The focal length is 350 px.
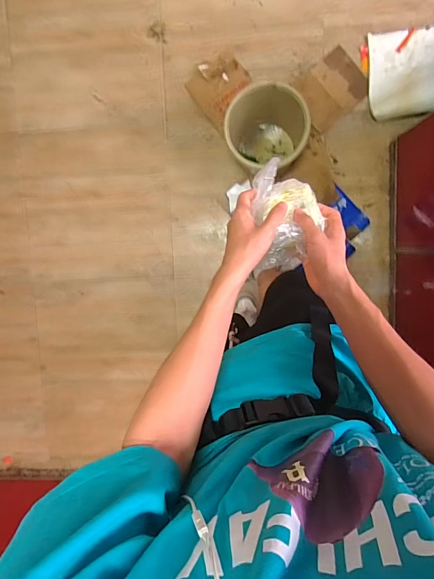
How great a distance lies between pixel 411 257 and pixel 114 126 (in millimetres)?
1156

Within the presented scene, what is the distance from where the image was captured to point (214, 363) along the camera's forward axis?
0.43m

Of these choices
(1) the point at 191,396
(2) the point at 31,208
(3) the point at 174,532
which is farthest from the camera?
(2) the point at 31,208

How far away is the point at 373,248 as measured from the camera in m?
1.32

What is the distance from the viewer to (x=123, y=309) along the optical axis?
1450mm

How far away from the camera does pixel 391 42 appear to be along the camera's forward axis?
48.48 inches

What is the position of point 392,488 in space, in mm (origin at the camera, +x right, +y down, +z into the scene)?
(128, 145, 259)

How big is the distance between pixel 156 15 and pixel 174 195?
63.2 cm

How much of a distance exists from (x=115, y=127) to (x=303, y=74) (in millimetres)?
712

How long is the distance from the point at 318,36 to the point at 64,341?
4.927 ft

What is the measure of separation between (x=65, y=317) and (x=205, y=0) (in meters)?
1.29

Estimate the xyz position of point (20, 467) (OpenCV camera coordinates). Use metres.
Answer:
(-0.834, 0.757, 1.506)

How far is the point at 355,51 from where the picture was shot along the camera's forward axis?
1.26m

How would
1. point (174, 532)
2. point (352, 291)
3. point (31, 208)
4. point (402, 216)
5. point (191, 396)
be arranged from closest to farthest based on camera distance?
point (174, 532)
point (191, 396)
point (352, 291)
point (402, 216)
point (31, 208)

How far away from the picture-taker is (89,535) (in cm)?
24.8

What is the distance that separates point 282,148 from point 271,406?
1.11 metres

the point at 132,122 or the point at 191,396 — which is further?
the point at 132,122

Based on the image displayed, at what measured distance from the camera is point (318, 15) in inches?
49.12

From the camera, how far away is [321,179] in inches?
50.57

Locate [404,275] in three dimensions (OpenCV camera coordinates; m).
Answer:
(0.620, -0.047, 1.172)

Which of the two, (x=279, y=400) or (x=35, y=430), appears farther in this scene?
(x=35, y=430)

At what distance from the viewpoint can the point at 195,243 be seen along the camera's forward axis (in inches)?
54.03

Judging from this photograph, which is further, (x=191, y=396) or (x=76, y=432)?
(x=76, y=432)
